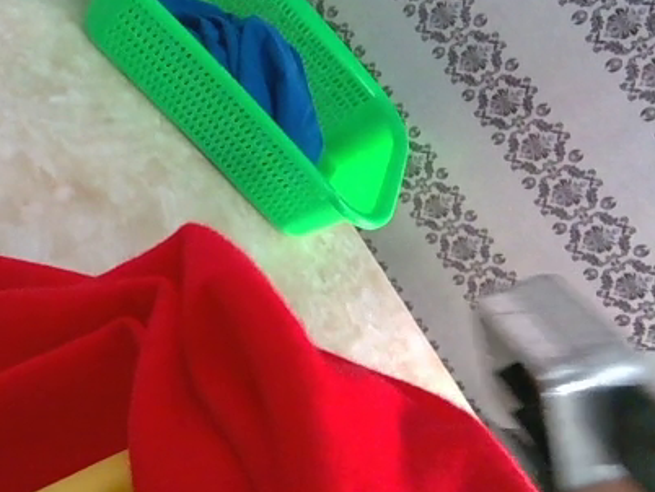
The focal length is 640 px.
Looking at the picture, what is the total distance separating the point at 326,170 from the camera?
0.758 m

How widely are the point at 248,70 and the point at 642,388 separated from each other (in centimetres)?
51.3

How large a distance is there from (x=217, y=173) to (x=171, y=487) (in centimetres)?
56.7

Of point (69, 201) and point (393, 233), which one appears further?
point (393, 233)

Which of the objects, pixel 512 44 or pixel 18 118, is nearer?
pixel 18 118

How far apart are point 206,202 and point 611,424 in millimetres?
469

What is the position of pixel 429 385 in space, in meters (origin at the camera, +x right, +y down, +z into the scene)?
(0.110, 0.152, 0.731)

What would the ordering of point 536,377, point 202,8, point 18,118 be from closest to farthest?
point 536,377, point 18,118, point 202,8

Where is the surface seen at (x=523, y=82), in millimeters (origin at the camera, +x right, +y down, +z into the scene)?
(210, -177, 714)

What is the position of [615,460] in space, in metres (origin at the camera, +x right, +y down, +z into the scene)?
(0.071, 0.053, 0.171)

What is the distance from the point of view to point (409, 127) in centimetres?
78.6

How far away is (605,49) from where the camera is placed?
2.202 feet

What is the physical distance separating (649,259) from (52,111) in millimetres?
612

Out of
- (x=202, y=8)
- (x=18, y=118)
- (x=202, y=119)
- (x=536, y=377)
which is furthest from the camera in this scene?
(x=202, y=8)

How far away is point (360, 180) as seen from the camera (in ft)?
2.351

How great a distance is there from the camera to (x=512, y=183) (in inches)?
29.65

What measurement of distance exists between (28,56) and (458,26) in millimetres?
461

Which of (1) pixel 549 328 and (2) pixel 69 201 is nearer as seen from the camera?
(1) pixel 549 328

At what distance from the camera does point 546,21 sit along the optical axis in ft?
2.251

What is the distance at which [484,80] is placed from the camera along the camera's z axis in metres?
0.731

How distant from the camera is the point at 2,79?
47.3 centimetres

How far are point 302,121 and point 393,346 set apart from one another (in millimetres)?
263

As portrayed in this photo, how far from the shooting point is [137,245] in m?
0.502
